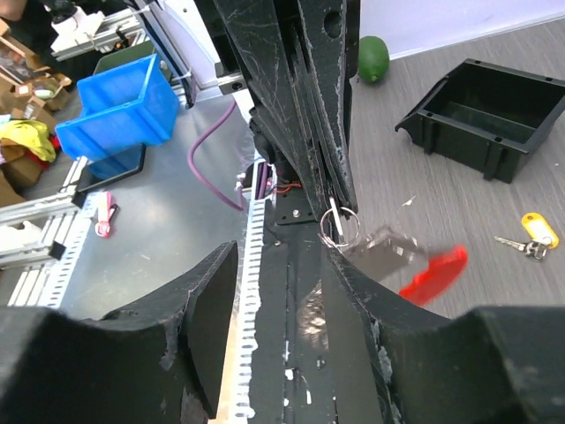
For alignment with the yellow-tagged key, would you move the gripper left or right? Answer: right
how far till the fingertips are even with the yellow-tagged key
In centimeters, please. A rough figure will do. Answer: 17 centimeters
